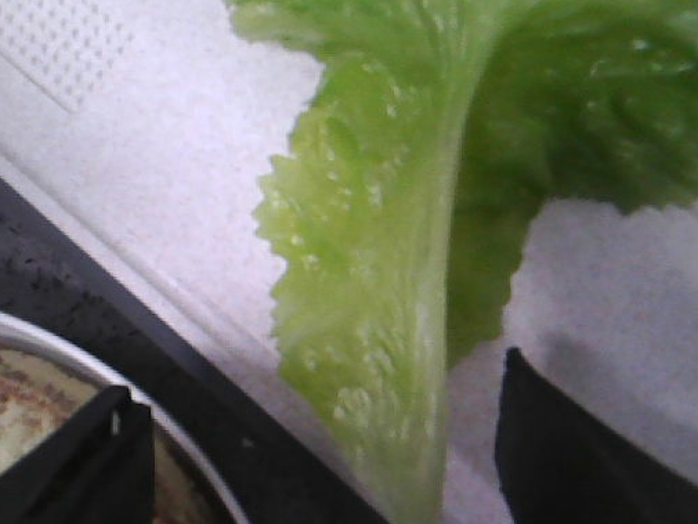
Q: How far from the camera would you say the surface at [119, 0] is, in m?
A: Looks like 0.145 m.
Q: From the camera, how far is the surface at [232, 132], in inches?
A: Maybe 5.7 in.
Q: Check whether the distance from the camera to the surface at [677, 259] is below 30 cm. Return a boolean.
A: True
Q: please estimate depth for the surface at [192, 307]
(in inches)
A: Roughly 5.7 in.
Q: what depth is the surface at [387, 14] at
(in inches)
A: It's roughly 5.0 in from the lens.
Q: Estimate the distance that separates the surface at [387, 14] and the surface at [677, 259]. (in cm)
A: Roughly 7.4 cm.
